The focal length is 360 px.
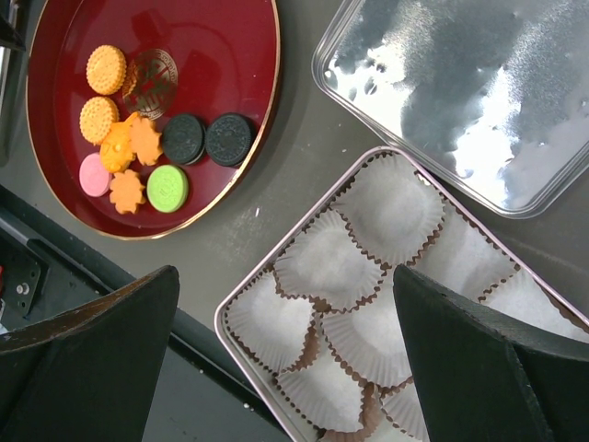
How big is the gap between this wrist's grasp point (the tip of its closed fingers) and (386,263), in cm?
10.9

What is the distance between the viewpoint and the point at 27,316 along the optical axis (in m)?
0.417

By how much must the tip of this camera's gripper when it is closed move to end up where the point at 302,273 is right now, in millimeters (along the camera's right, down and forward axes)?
(10, 17, 128)

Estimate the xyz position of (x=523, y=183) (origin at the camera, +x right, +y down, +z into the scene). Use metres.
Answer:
(0.149, -0.026, 0.233)

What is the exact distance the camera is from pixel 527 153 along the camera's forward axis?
231 millimetres

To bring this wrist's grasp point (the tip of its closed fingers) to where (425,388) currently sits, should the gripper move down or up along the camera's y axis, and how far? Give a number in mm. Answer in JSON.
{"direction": "down", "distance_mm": 33}

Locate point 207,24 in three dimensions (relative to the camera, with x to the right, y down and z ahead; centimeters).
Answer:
(-7.9, -18.0, 32.4)

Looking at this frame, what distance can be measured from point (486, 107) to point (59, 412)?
266mm

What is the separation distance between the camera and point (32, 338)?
0.249 ft

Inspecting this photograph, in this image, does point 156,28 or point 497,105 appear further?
point 156,28

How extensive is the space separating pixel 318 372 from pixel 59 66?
0.422 meters

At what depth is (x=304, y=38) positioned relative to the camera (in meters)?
0.292

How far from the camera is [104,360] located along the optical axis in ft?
0.293

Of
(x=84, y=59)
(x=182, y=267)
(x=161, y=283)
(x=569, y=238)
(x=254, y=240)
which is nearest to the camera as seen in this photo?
(x=161, y=283)

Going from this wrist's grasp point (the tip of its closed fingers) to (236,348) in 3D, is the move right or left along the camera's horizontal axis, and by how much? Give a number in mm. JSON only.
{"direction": "left", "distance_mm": 39}

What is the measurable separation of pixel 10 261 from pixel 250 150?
35.2cm

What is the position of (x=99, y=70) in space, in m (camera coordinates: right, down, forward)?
(-0.195, -0.154, 0.357)

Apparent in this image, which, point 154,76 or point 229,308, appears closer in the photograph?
point 229,308

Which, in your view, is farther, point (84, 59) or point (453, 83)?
point (84, 59)

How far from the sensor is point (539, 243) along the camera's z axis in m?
0.233

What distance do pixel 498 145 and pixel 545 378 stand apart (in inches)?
8.33

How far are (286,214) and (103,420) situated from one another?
222mm

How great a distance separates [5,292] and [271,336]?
369 mm

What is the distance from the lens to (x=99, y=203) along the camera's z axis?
0.374 metres

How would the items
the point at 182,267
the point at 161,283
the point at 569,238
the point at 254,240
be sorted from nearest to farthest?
1. the point at 161,283
2. the point at 569,238
3. the point at 254,240
4. the point at 182,267

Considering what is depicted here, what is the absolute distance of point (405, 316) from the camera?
0.443 feet

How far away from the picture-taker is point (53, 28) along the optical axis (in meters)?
0.383
